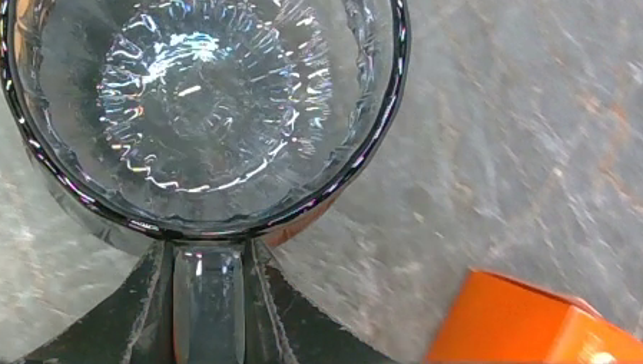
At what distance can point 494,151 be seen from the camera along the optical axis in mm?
264

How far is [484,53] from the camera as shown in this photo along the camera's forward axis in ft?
0.850

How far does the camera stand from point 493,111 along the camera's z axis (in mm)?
262

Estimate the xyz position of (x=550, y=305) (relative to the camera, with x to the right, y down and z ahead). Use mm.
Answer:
(75, 41, 221)

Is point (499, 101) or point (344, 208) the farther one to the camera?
point (499, 101)

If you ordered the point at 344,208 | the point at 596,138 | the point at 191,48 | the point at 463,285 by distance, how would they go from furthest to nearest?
the point at 596,138
the point at 463,285
the point at 344,208
the point at 191,48

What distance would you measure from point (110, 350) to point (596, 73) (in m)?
0.258

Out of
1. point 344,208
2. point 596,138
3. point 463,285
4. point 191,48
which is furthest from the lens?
point 596,138

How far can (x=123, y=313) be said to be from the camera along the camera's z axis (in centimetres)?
9.2

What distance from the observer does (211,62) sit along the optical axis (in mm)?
134

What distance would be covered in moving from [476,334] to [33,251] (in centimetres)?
16.1

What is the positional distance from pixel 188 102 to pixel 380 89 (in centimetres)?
4.2

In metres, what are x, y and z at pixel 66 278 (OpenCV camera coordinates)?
(-0.085, 0.032, 0.196)

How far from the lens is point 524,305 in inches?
9.03

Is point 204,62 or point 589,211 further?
point 589,211

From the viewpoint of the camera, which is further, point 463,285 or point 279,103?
point 463,285

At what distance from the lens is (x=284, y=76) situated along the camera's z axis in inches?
5.25

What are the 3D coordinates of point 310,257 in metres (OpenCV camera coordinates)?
(-0.005, 0.028, 0.233)

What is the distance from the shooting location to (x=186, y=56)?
0.436 ft

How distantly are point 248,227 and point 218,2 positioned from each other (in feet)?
0.168

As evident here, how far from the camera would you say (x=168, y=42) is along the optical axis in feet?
0.430
